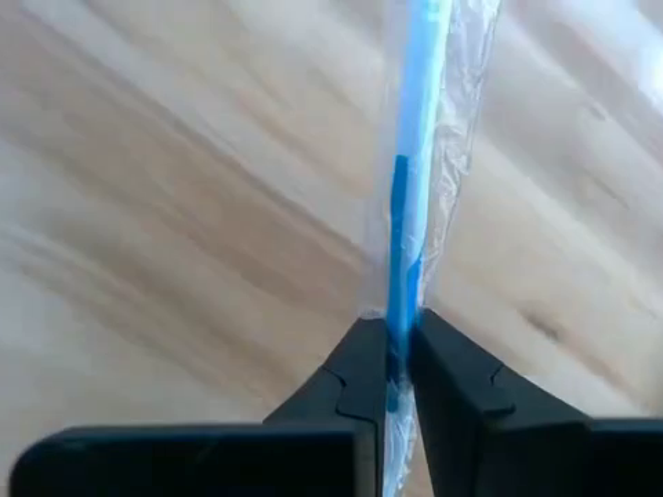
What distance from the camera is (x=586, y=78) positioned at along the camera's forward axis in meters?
0.164

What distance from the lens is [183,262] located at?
0.420ft

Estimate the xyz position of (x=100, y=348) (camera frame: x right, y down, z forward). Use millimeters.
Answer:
(-62, 27, 124)

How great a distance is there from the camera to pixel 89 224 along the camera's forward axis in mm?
121

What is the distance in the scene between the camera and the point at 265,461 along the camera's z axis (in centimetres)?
3.5

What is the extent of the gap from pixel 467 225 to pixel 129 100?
0.363 feet

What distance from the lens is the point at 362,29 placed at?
138mm

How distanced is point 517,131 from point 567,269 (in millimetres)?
57

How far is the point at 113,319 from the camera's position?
4.89 inches

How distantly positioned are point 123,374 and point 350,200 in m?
0.082

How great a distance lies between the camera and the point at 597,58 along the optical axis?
165 mm

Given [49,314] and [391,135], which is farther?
[391,135]

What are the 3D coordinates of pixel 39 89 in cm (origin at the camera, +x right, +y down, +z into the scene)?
(-7.4, -4.0, 11.6)

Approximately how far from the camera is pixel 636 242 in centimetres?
17.6

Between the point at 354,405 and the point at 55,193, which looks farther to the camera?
the point at 55,193

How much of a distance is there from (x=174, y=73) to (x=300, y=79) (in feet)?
0.115

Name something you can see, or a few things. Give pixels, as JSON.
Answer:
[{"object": "blue wrapped toothbrush", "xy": [413, 153]}]

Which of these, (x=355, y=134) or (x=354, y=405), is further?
(x=355, y=134)
